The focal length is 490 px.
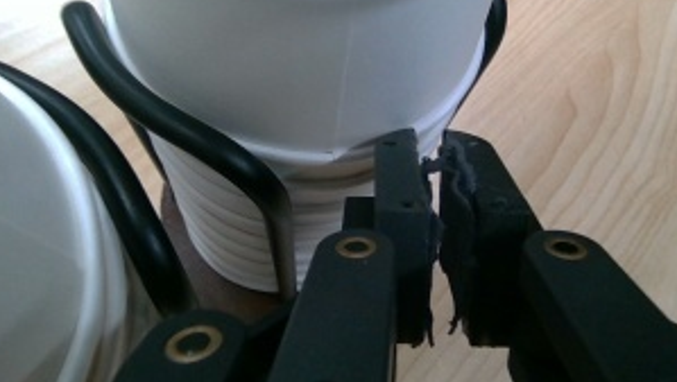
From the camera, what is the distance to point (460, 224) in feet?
0.287

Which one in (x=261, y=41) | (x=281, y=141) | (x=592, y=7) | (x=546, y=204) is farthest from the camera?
(x=592, y=7)

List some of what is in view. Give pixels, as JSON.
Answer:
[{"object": "nested rims", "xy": [229, 222]}, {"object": "black wire holder", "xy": [182, 134]}]

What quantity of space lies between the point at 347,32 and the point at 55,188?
0.049 m

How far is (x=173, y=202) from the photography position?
0.699 feet

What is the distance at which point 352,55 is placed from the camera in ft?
0.271

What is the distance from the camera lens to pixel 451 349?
0.683ft

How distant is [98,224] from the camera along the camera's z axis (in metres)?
0.078

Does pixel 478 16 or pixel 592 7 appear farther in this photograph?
pixel 592 7

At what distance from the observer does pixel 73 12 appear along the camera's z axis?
106mm

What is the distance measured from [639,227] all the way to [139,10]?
0.835 ft

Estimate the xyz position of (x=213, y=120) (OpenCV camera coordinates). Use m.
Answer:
(-0.024, -0.014, 0.099)

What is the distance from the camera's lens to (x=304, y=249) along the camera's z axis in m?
0.151

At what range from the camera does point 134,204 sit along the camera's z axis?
0.087 meters

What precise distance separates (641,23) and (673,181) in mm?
125

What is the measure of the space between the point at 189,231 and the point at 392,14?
14.2 centimetres

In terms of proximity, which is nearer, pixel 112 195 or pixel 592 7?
pixel 112 195

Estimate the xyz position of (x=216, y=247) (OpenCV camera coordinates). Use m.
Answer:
(-0.041, 0.019, 0.171)
